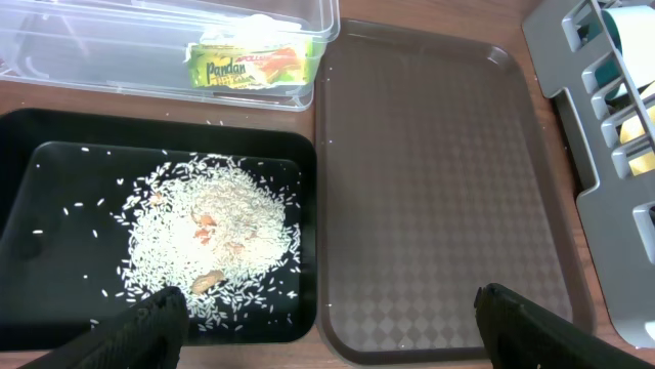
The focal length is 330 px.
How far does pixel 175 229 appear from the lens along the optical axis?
0.987 feet

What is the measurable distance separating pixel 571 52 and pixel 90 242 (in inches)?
23.73

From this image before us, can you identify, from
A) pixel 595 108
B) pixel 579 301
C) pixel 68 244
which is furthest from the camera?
pixel 595 108

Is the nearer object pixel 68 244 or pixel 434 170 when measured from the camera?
pixel 68 244

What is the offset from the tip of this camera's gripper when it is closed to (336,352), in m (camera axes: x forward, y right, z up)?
(0.187, 0.006, -0.108)

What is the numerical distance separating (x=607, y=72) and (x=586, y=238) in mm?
205

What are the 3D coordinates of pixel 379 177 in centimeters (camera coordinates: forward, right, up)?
(37.0, 5.4, 0.8)

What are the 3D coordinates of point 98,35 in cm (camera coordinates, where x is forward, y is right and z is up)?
(27.9, -19.7, 12.7)

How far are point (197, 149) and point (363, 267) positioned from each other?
20.3 cm

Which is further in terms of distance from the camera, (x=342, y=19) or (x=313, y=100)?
(x=342, y=19)

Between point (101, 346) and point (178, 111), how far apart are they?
32.9 cm

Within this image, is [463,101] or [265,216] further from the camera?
[463,101]

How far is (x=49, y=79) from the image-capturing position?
328 millimetres

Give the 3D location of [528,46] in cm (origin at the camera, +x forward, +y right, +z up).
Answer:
(51.7, 31.2, 21.7)

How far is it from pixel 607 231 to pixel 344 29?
1.317 feet

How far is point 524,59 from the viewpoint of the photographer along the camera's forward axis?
50.5 cm

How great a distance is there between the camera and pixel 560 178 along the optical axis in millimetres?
428

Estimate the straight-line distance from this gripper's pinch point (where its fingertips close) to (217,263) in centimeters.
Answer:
22.8

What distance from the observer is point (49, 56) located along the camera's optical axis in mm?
299

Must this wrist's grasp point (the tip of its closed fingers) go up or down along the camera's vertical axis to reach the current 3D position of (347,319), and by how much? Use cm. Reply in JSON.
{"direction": "down", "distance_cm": 9.0}

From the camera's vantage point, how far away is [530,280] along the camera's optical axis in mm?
362

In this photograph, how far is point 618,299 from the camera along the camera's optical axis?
0.36m

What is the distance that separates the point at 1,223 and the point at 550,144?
23.66 inches

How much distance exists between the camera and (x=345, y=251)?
1.080ft

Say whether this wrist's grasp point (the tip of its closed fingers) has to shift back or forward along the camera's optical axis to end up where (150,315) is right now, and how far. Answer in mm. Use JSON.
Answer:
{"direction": "back", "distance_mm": 18}

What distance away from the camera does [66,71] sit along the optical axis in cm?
31.8

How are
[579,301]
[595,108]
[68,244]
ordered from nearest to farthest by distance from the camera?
[68,244]
[579,301]
[595,108]
